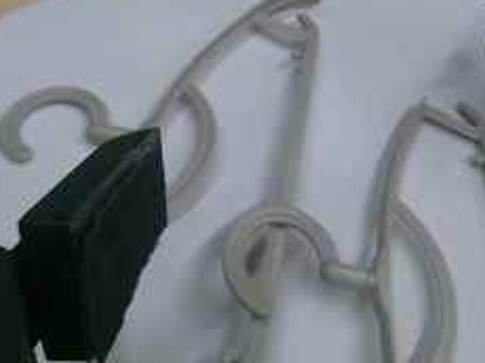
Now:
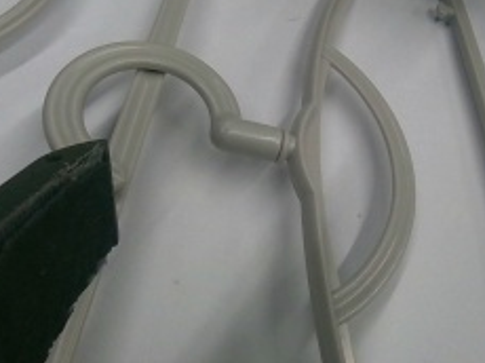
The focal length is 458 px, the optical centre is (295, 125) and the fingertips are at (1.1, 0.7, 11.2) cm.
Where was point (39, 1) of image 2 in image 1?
[198, 164]
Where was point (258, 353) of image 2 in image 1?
out of view
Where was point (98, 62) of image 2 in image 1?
[249, 222]
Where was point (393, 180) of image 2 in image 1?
[441, 302]
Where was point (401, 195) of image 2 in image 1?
[447, 316]
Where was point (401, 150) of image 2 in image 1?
[446, 277]
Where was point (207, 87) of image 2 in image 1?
[316, 237]
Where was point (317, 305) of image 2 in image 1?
out of view
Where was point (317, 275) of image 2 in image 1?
out of view
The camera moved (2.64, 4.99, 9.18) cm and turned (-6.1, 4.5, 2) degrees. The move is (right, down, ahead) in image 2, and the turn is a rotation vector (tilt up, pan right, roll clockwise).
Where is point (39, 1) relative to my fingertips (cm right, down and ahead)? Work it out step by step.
Same point in image 1: (198, 164)
Lens distortion: small
With the camera's turn undone = (198, 164) rotated by (6.1, -4.5, -2) degrees = (161, 119)
Parallax in x = 161 - 39 = 122 px
Pixels from centre = 161 - 295 = -134 px
Depth = (focal length · move right - pixels from centre · move ahead) / parallax = (458 · 2.64 - (-134) · 9.18) / 122 = (1209.12 - (-1230.12)) / 122 = 2439.24 / 122 = 20.0 cm
Right of the camera = (x - centre x) · depth / focal length = (39 - 295) · 20.0 / 458 = -11.2 cm
Down from the camera = (y - centre y) · depth / focal length = (1 - 125) · 20.0 / 458 = -5.4 cm
From the fingertips = (right, down, depth) - fingertips = (-11.2, -5.4, 20.0) - (1.1, 0.7, 11.2) = (-12.3, -6.1, 8.8) cm
Between the fingers? no
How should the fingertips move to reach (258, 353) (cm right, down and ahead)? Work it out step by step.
Same point in image 1: out of view, so can't triangulate
Estimated depth ≈ 14.2 cm
Right of the camera = (x - centre x) · depth / focal length = (258 - 295) · 14.2 / 458 = -1.1 cm
Down from the camera = (y - centre y) · depth / focal length = (353 - 125) · 14.2 / 458 = 7.1 cm
From the fingertips = (right, down, depth) - fingertips = (-1.1, 7.1, 14.2) - (1.1, 0.7, 11.2) = (-2.2, 6.4, 3.0) cm
Between the fingers? no
